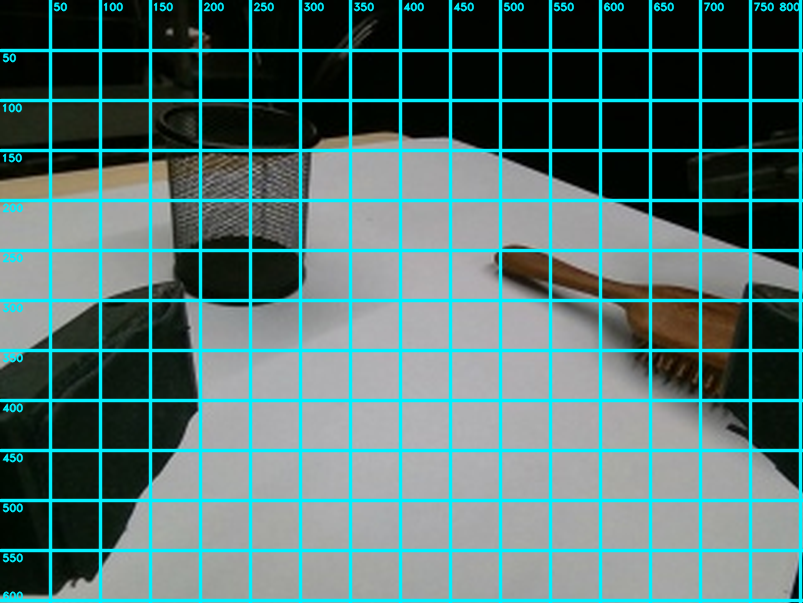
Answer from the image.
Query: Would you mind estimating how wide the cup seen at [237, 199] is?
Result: Close to 0.075m.
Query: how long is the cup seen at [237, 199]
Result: 0.126m end to end.
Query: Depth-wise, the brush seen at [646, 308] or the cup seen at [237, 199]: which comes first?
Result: I'd say the cup.
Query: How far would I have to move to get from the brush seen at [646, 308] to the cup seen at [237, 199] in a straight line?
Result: Close to 0.254m.
